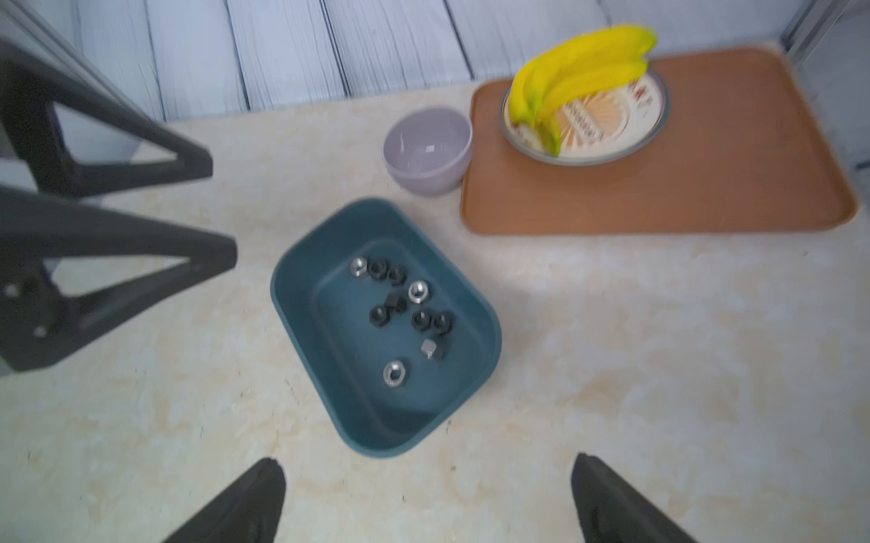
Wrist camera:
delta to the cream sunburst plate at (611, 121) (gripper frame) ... right by 22.1 cm, up by 9.3 cm, forward by 35.8 cm
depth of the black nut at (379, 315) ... 35.1 cm
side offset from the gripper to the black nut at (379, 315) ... left by 6.0 cm
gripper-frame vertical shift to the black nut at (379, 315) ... down by 9.4 cm
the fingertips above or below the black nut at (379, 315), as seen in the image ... below
